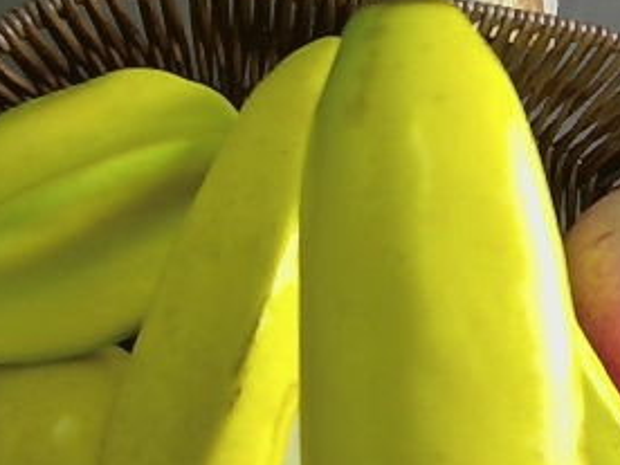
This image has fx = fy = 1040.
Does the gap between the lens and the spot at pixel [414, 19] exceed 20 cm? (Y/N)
N

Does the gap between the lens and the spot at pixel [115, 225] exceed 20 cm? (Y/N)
Y

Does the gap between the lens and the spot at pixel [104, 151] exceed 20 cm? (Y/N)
Y

